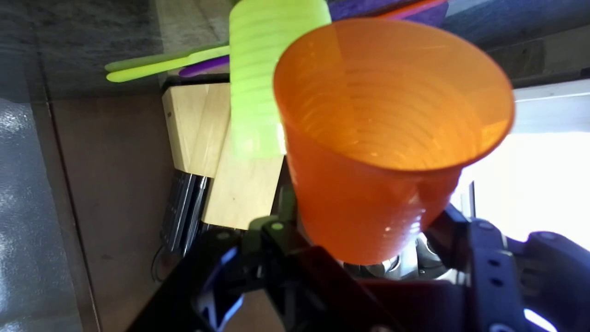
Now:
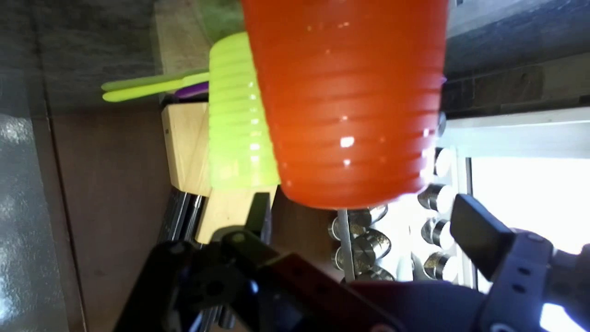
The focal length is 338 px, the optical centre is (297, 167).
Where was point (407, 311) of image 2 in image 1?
on the gripper
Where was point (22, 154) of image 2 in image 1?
[23, 140]
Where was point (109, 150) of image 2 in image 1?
[111, 134]
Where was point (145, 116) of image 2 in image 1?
[146, 101]
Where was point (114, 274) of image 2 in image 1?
[120, 258]
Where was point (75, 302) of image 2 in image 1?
[83, 286]
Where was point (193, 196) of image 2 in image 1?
[199, 178]
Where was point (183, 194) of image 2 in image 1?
[188, 176]
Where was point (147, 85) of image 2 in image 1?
[151, 63]
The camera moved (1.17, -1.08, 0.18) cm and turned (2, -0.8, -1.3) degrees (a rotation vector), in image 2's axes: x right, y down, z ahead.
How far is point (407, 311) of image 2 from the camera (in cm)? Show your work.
Match in image 1: it moves with the camera, so can't triangulate
Depth by eye ≈ 8.5 cm
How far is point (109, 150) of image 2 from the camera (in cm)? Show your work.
Match in image 1: (111, 134)
Lens distortion: small
With the camera's turn undone = (111, 134) rotated by (-2, 0.8, 1.3) degrees = (118, 142)
Shift in x = 118 − 109 = 9 px, too small to triangulate
Depth by eye ≈ 49.9 cm
